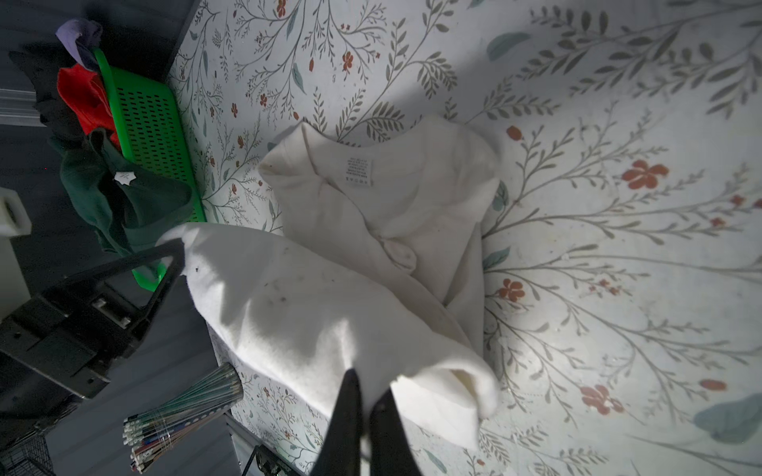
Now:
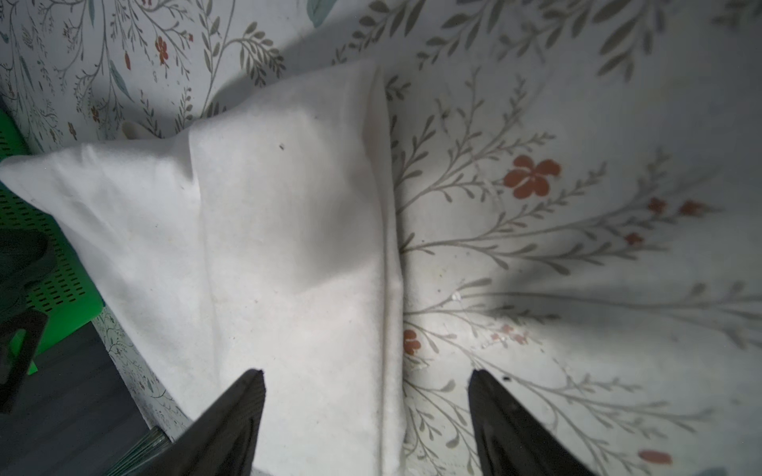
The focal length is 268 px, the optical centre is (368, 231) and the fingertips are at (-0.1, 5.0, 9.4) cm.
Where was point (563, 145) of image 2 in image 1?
[673, 156]
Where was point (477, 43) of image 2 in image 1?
[619, 85]
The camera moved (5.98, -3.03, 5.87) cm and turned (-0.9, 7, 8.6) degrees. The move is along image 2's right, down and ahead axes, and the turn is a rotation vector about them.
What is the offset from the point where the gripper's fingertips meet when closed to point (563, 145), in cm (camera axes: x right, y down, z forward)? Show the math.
Same point in image 1: (673, 156)
Lens distortion: small
Corrected for the turn = (673, 156) rotated by (0.9, -7, -8.6) degrees = (596, 123)
Parallax in x = 596 - 563 = 33 px
Pixels from centre = 596 - 368 = 228 px
Depth = (focal length × move right - pixels from centre × move ahead) / parallax = (268 × 5.98 - 228 × 5.87) / 33 = (1602.64 - 1338.36) / 33 = 264.28 / 33 = 8.0 cm
Right of the camera = (x - centre x) × depth / focal length = (563 - 368) × 8.0 / 268 = 5.8 cm
Down from the camera = (y - centre y) × depth / focal length = (145 - 231) × 8.0 / 268 = -2.6 cm
Offset = (right, down, depth) - fingertips = (5.8, -2.6, 8.0) - (-0.1, 5.0, 9.4) = (5.9, -7.6, -1.4) cm
If I closed now, would that point be between the fingertips? no
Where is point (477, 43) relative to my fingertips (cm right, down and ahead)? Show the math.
Same point in image 1: (619, 85)
Lens distortion: small
Corrected for the turn = (619, 85) rotated by (0.9, -7, -8.6) degrees = (544, 63)
Parallax in x = 544 - 477 = 67 px
Pixels from centre = 544 - 368 = 176 px
Depth = (focal length × move right - pixels from centre × move ahead) / parallax = (268 × 5.98 - 176 × 5.87) / 67 = (1602.64 - 1033.12) / 67 = 569.52 / 67 = 8.5 cm
Right of the camera ≈ 3.5 cm
Down from the camera ≈ -5.6 cm
Offset = (right, down, depth) - fingertips = (3.5, -5.6, 8.5) - (-0.1, 5.0, 9.4) = (3.6, -10.6, -0.9) cm
If I closed now, would that point be between the fingertips? no
